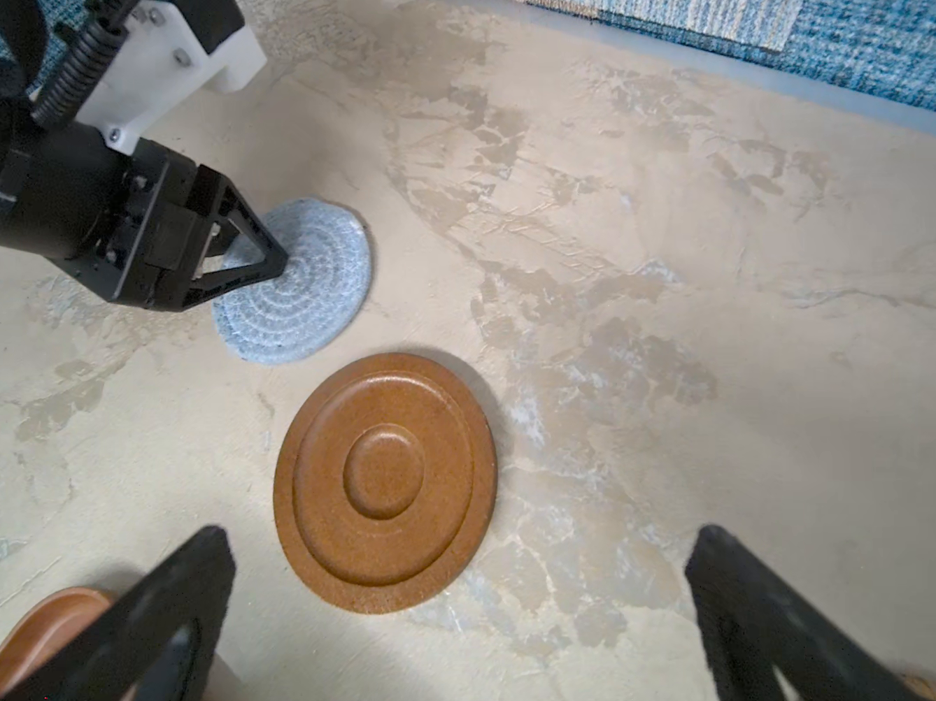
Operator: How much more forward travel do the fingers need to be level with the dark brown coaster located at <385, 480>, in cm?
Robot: 10.3 cm.
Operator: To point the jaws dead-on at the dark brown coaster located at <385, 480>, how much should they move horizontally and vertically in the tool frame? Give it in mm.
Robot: Left by 34 mm and down by 90 mm.
